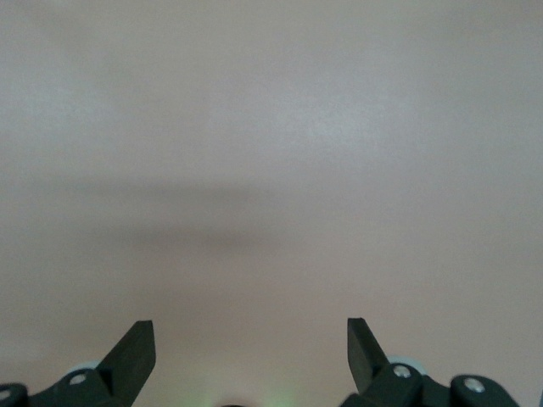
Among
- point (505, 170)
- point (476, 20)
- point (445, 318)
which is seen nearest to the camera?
point (476, 20)

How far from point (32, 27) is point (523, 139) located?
0.94 meters

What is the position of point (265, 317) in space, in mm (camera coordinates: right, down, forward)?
(-16, 238, 691)

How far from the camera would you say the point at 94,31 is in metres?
0.60

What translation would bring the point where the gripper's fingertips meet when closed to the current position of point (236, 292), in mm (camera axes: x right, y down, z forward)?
(-67, 123, 518)

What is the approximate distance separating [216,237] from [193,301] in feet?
0.48

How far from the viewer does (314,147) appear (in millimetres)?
630

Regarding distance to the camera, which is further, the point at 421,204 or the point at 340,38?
the point at 421,204

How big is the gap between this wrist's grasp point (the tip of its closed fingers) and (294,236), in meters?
0.50

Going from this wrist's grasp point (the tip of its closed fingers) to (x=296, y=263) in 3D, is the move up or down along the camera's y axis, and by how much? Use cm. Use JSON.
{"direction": "down", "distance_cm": 5.9}

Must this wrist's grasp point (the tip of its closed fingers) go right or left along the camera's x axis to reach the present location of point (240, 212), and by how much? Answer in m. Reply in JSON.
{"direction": "left", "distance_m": 0.055}

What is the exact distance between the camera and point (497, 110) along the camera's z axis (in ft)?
2.01

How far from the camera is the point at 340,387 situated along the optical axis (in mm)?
718

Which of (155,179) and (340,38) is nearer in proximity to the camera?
(340,38)

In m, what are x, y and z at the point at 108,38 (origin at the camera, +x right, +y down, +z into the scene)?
(-0.305, -0.307, 0.600)

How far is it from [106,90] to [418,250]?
2.249 feet

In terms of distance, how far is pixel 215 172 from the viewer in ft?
2.10

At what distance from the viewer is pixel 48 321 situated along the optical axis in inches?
27.45

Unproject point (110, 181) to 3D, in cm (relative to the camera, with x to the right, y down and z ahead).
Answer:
(-32.2, -4.5, 64.5)

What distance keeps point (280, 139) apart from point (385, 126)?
0.660 feet

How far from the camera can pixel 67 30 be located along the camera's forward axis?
1.963 feet

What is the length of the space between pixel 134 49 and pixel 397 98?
498mm

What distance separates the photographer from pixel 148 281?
0.68 metres

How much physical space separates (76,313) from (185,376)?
27.0 centimetres

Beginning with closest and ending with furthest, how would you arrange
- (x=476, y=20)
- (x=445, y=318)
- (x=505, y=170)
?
(x=476, y=20) → (x=505, y=170) → (x=445, y=318)

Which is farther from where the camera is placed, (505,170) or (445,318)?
(445,318)

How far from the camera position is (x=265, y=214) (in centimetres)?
65.4
